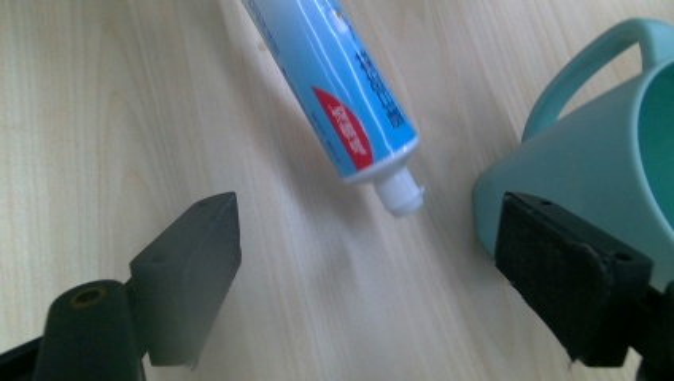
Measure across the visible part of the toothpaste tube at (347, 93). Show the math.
Physical size ≈ 3.2 cm
Edge pixels: (309, 117), (380, 74)
Size in pixels = √((380 - 309)² + (117 - 74)²) = 83 px
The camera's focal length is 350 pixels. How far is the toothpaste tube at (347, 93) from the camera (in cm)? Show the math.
Depth = focal length · physical size / size in pixels = 350 · 3.2 / 83 = 13.5 cm
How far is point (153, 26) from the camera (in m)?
0.19
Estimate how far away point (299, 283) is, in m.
0.17
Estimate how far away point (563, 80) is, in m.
0.18
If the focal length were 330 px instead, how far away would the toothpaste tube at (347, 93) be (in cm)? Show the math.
Depth = focal length · physical size / size in pixels = 330 · 3.2 / 83 = 12.7 cm
